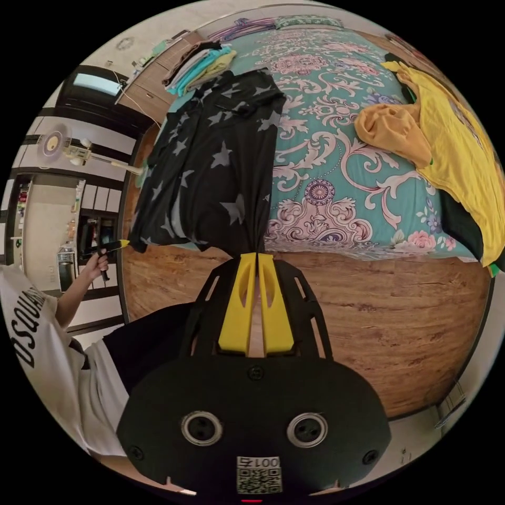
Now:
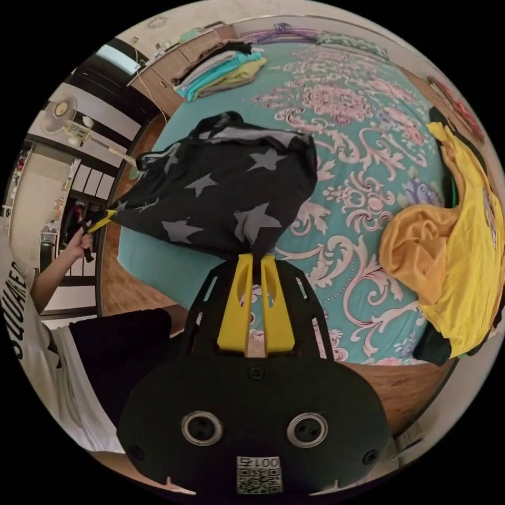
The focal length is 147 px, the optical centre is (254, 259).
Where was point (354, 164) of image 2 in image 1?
[318, 93]
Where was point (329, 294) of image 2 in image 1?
[326, 169]
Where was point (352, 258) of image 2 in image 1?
[336, 142]
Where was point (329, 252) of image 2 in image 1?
[315, 142]
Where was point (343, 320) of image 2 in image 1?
[349, 188]
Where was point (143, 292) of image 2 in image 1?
[168, 287]
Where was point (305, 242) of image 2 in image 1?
[294, 141]
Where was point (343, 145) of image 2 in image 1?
[307, 85]
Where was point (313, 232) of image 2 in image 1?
[298, 134]
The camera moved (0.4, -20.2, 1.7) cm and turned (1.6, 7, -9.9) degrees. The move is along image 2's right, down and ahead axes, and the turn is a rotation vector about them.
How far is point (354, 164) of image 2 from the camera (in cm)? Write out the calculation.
Same point in image 1: (318, 93)
Lens distortion: too large to triangulate
Depth by eye ≈ 23.1 cm
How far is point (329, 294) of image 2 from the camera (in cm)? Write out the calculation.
Same point in image 1: (326, 169)
Lens distortion: too large to triangulate
Depth by eye ≈ 23.5 cm
